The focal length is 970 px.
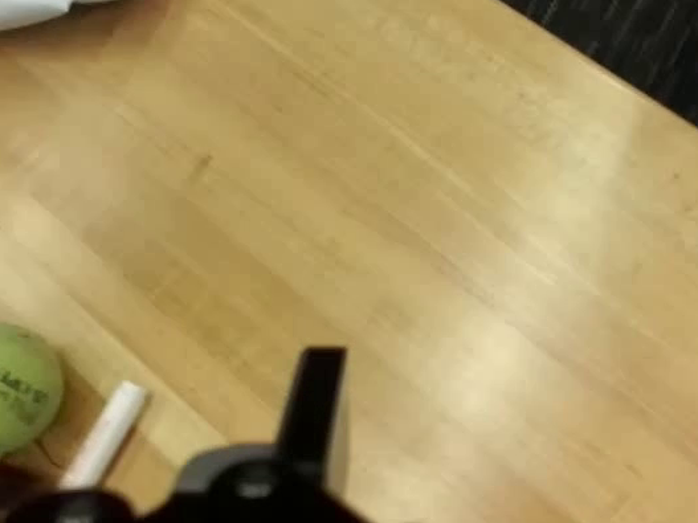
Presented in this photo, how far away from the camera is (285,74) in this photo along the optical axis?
0.522 m

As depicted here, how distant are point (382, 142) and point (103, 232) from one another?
15.7cm

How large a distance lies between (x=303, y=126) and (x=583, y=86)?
145 millimetres

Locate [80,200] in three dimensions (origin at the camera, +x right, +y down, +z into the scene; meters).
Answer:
(-0.143, -0.033, 0.541)

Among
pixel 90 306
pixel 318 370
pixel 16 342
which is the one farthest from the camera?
pixel 90 306

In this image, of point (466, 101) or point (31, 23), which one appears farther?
point (31, 23)

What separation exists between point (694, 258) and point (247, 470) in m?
0.368

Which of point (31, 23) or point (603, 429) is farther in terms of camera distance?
point (31, 23)

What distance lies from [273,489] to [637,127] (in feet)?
1.276

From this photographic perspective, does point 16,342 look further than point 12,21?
No

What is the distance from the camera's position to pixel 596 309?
44.6 cm

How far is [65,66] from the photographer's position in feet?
1.847

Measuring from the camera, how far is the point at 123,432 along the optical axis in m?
0.487

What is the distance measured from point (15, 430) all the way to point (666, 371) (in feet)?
0.994

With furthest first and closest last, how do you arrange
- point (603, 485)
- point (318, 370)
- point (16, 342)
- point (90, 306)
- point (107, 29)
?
point (107, 29)
point (90, 306)
point (16, 342)
point (603, 485)
point (318, 370)

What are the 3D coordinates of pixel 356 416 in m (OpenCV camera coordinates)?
(0.004, 0.075, 0.467)

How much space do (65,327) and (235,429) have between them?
11.1 centimetres

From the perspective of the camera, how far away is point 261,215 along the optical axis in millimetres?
507

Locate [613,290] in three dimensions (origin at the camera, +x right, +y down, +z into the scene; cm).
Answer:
(12.4, 1.4, 44.6)

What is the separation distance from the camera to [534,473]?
43.6cm

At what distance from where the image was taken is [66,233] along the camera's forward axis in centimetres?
53.8

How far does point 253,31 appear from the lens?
0.534m

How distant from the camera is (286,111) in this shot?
517mm
